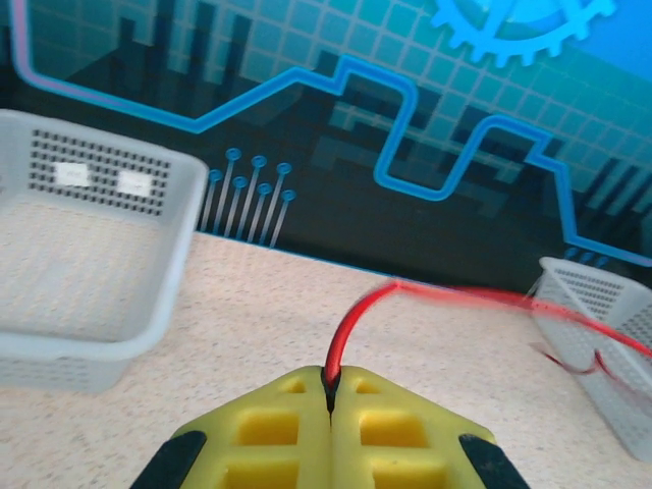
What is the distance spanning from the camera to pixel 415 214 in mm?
635

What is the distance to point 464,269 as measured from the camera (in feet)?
2.328

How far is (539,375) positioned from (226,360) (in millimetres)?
463

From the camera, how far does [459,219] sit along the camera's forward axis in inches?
25.58

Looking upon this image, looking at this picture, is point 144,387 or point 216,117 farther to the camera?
point 216,117

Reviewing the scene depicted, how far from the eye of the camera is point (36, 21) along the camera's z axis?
44.7 centimetres

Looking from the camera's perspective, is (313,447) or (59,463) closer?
(313,447)

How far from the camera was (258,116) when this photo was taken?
528 millimetres

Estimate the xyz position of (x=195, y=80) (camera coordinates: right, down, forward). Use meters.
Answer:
(-0.165, -0.205, 0.497)

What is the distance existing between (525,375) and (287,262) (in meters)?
0.387

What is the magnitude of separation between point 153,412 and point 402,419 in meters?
0.347

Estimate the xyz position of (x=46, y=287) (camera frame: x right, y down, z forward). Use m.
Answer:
(-0.294, 0.046, 0.413)

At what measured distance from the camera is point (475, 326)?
0.635 meters

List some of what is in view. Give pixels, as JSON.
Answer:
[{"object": "red cable", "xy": [351, 321]}]

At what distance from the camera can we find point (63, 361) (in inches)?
11.05

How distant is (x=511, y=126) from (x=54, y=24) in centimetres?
59.7

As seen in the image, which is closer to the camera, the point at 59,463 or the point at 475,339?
the point at 59,463

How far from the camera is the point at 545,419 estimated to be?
516 millimetres
